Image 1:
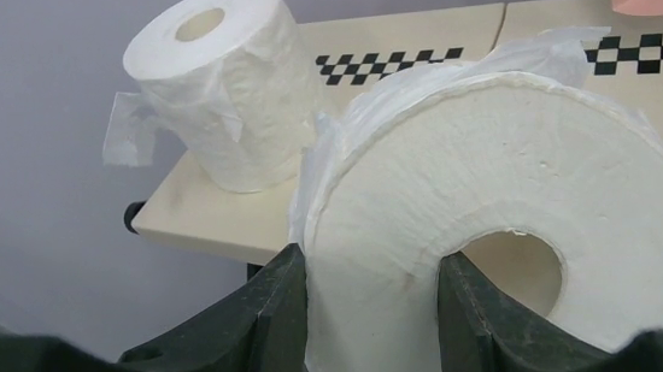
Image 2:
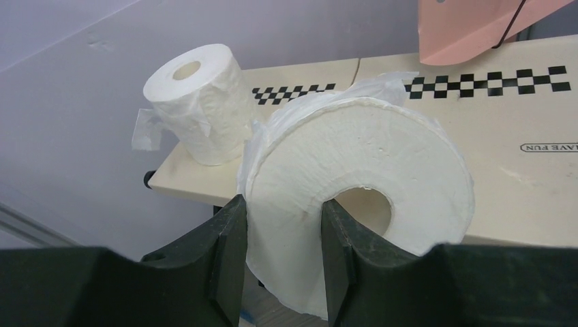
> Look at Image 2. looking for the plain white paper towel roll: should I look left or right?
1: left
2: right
1: left
